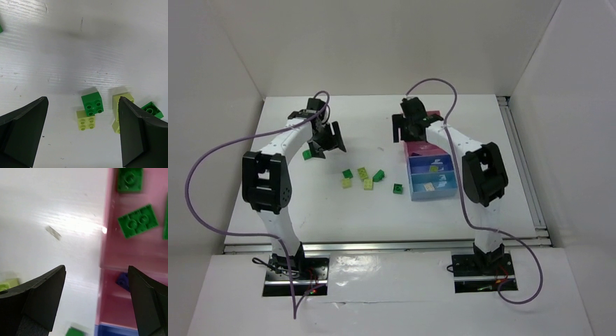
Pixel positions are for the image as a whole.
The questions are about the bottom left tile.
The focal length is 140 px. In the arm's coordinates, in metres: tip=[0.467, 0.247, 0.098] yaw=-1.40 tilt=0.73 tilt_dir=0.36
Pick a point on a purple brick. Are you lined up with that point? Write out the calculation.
Purple brick: pixel (122, 280)
Going straight down, the gripper lands at: (106, 255)
Offset right in the image ≈ 0.028 m
Offset up in the image ≈ -0.036 m
Image right, in the arm's axes = (cos(yaw), sin(yaw)) = (cos(-1.40), sin(-1.40)) = (0.170, -0.985)
Image up, in the arm's axes = (-sin(yaw), cos(yaw)) = (0.985, 0.170)
Move = offset right * image right + offset up * image up = 0.028 * (0.170, -0.985) + (-0.036) * (0.985, 0.170) = (-0.031, -0.034) m
Target = tip + move = (0.467, 0.247) + (-0.031, -0.034) = (0.436, 0.213) m
Length of the move = sqrt((-0.031)^2 + (-0.034)^2) = 0.046 m
Lined up (within 0.02 m)? 0.046 >= 0.02, so no
